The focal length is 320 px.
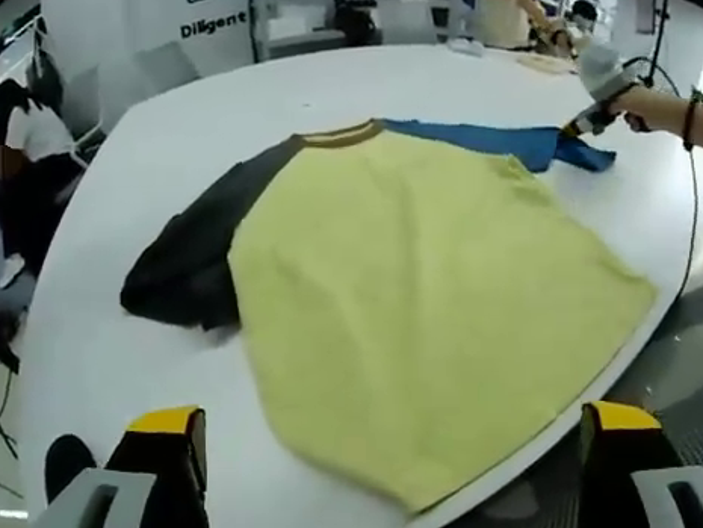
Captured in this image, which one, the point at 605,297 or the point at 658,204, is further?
the point at 658,204

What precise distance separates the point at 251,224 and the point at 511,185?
0.933ft

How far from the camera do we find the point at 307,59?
0.864 metres

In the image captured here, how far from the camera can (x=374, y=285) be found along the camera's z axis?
242mm

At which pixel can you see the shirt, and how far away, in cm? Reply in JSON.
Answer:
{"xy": [418, 298], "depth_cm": 23.2}

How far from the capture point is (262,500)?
0.145 meters

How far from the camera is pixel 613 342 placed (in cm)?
18.7

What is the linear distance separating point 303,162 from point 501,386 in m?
0.316

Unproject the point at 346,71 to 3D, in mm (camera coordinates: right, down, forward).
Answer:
(-26, -482, 707)

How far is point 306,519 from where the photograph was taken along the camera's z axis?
137mm

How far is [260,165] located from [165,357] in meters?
0.251

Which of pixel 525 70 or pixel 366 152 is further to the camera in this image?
pixel 525 70

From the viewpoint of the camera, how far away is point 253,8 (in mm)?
1844

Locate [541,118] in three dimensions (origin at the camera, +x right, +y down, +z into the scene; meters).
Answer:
(0.361, -0.289, 0.498)

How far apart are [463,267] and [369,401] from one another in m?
0.134

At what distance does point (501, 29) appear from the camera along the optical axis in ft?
3.661

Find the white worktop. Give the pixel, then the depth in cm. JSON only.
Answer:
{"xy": [206, 132], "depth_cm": 49.3}

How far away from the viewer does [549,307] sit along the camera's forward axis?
0.708 ft

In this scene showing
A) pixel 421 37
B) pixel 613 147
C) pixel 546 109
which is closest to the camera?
pixel 613 147
